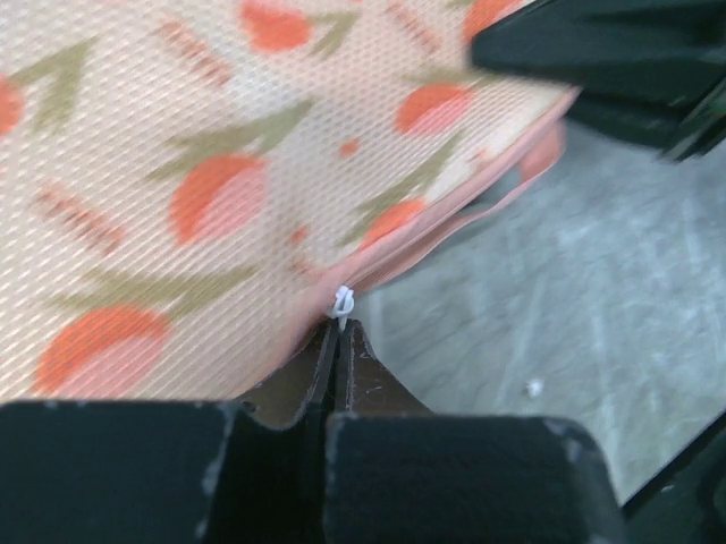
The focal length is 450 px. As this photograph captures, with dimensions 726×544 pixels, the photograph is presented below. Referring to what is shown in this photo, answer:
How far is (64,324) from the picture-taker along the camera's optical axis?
0.394 ft

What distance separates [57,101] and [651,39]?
0.609 ft

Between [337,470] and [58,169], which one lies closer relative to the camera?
[337,470]

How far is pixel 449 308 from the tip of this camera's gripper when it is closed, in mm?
65

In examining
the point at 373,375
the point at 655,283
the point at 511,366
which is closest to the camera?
the point at 373,375

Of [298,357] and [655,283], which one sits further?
[655,283]

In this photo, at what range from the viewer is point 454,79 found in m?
0.16

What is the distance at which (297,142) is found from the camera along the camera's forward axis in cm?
14.3

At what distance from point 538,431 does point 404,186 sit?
0.12 m

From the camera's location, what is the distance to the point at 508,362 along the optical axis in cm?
20.2

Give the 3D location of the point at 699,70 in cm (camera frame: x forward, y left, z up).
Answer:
(13.4, -10.3, 6.2)

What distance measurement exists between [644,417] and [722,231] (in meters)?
0.14

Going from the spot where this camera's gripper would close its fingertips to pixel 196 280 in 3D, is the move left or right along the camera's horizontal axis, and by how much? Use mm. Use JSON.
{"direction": "left", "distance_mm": 42}

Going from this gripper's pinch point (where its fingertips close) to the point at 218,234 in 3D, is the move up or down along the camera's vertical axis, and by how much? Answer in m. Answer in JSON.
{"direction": "up", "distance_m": 0.030}

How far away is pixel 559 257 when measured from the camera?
22.5cm

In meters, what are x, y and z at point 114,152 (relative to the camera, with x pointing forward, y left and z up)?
(0.125, 0.070, 0.035)

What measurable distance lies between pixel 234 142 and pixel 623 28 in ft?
0.45

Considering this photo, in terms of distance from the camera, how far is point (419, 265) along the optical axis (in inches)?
7.63

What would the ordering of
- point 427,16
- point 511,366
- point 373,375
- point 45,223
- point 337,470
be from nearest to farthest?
point 337,470 → point 373,375 → point 45,223 → point 427,16 → point 511,366

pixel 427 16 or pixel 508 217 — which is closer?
pixel 427 16

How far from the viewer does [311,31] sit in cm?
14.7

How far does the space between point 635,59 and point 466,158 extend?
0.06 meters

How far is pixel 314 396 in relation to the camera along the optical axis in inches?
3.23

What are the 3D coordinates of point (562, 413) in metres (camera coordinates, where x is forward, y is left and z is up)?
(0.209, -0.095, -0.066)

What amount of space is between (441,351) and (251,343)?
0.09 metres

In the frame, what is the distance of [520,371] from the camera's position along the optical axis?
204mm

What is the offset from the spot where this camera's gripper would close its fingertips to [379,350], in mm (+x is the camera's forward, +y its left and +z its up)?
(31, -13, -13)
